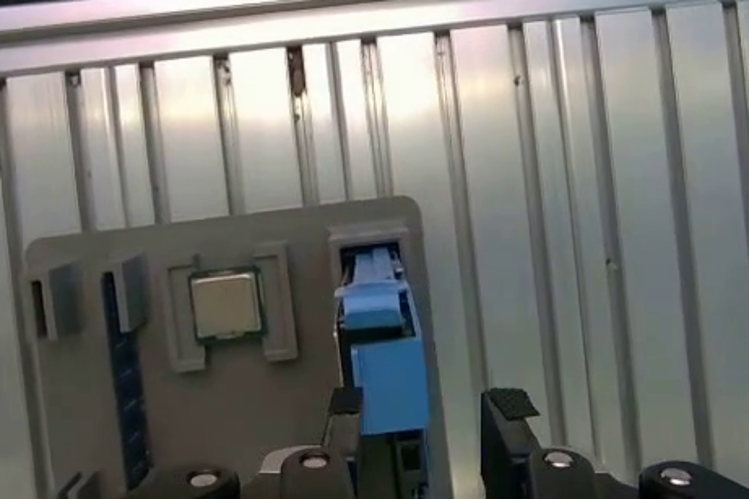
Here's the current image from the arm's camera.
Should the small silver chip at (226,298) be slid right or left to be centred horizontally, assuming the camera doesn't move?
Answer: right
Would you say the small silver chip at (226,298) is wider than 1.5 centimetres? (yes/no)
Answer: yes
